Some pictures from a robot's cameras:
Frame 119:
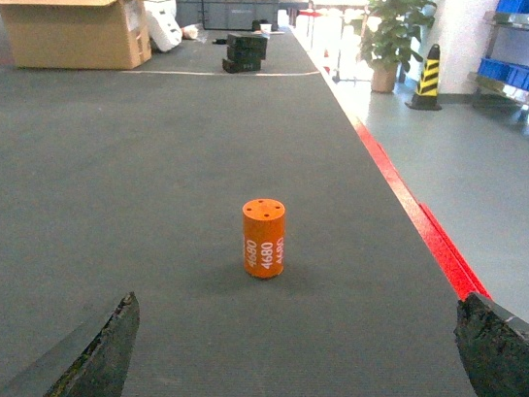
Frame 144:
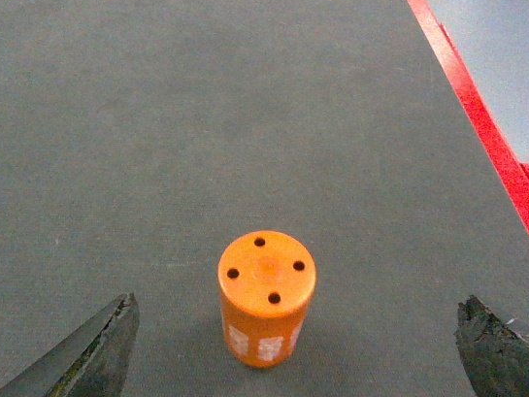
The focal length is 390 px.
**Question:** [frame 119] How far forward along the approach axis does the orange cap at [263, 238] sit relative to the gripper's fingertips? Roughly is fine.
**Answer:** Approximately 27 cm.

